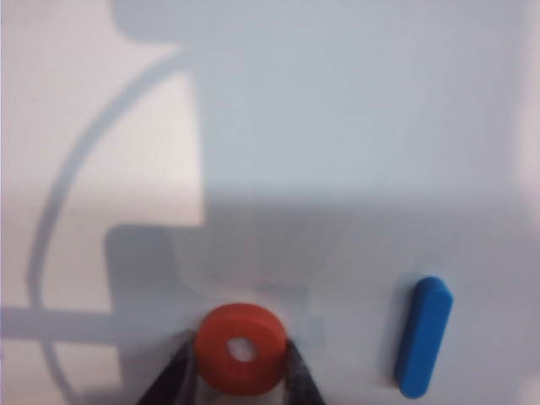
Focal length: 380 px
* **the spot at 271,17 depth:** 7.9 cm
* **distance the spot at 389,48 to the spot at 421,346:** 7.1 cm
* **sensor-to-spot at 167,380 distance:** 8.0 cm
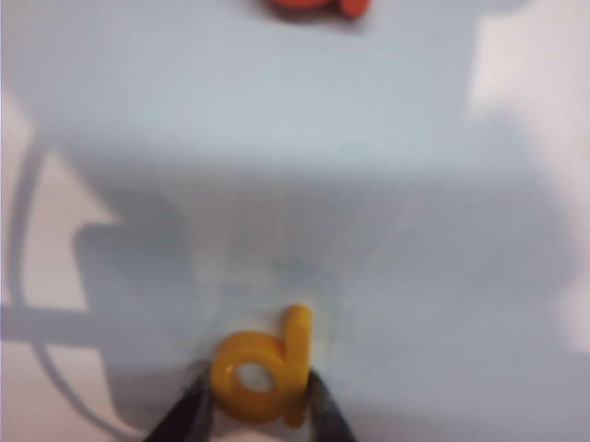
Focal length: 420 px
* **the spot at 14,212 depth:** 8.9 cm
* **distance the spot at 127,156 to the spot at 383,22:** 5.2 cm
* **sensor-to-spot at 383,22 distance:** 6.7 cm
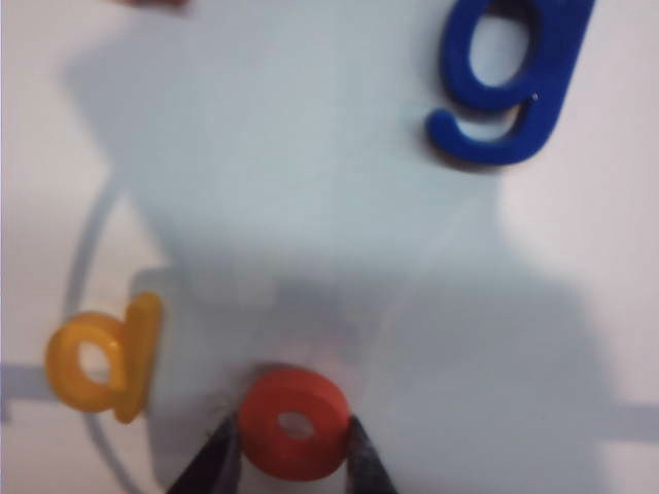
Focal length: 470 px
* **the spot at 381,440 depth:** 11.3 cm
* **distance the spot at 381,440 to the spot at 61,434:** 8.2 cm
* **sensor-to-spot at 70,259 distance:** 10.4 cm
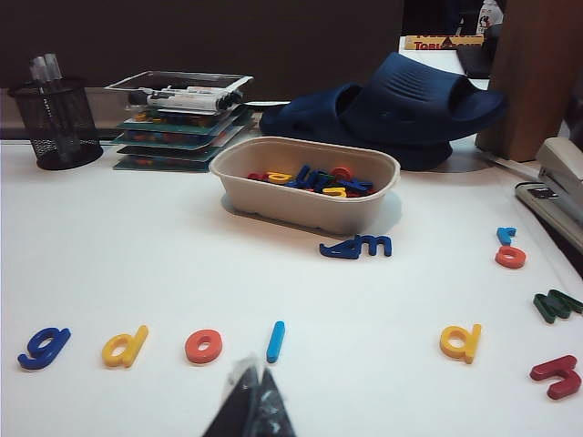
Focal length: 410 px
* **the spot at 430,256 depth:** 36.2 cm
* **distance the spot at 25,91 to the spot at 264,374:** 49.5 cm
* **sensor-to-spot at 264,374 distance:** 26.4 cm
